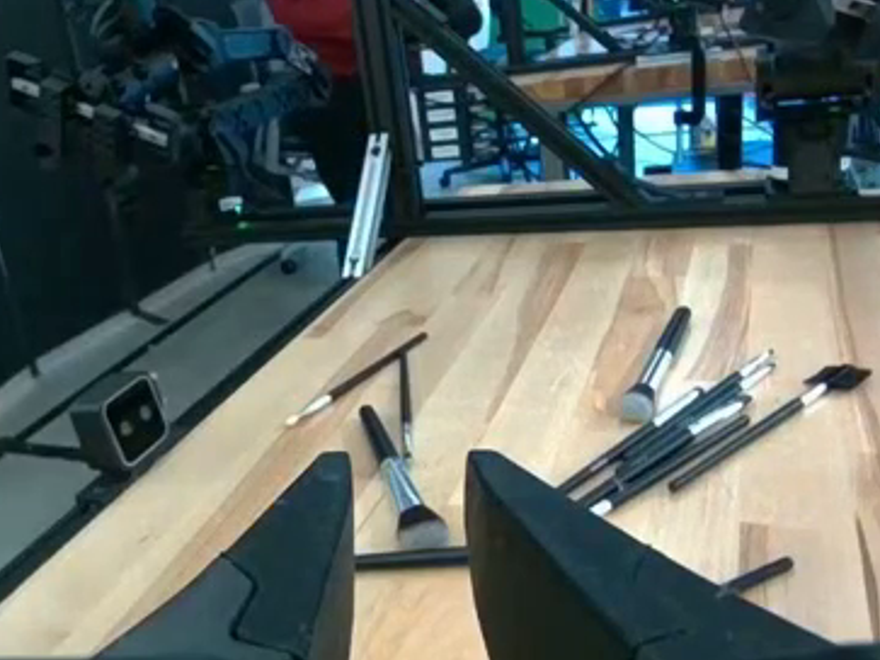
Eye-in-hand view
- end effector approach distance the makeup brush at [418, 530]: 22.1 cm
- Up/down to aim the fingers at the makeup brush at [418, 530] (camera frame): Down
